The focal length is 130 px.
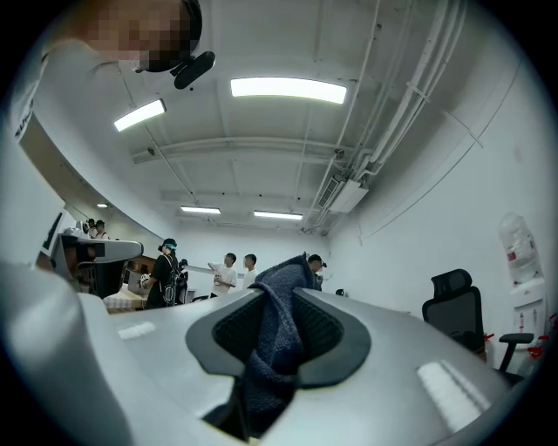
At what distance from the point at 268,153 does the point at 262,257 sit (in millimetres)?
3301

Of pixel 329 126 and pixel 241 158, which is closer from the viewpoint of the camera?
pixel 329 126

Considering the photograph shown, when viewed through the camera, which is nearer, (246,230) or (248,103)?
(248,103)

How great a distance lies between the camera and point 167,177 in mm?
2922

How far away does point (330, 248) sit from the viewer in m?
4.41

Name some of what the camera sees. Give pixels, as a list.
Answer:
- cloth (277, 341)

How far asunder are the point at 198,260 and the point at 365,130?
5720 mm

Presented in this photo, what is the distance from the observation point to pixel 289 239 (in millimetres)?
4751

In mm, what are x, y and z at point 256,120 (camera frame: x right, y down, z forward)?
(-369, -1748, 1914)

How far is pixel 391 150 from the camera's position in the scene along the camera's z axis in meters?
1.34

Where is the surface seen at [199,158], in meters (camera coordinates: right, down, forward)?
(-1.682, -1.369, 2.393)

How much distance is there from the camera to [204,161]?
2625mm

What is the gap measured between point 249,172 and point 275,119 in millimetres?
1312

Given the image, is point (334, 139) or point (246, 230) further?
point (246, 230)

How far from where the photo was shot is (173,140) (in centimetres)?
212.8

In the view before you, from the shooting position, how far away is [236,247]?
450.0cm

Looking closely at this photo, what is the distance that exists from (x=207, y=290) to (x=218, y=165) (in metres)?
3.87

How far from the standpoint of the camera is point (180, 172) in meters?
2.82
